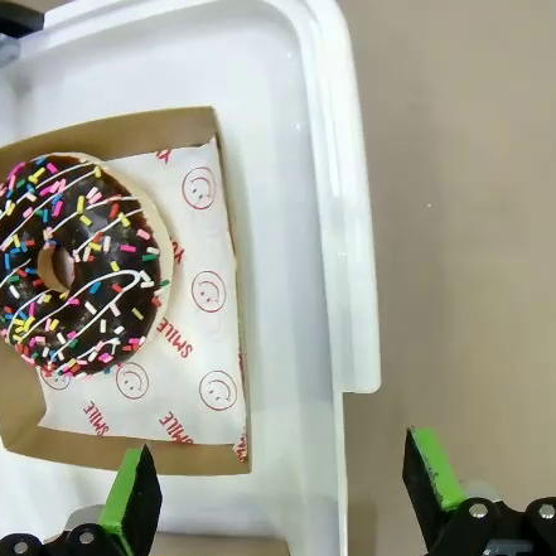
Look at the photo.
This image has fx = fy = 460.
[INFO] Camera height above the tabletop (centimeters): 19.2
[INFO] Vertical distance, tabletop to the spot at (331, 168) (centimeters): 2.5
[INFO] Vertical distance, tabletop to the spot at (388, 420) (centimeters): 0.0
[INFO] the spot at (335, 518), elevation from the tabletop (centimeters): 1.6
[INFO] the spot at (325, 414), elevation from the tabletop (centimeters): 1.5
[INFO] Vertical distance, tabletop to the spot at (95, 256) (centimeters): 4.5
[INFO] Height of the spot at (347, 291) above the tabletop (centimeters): 2.5
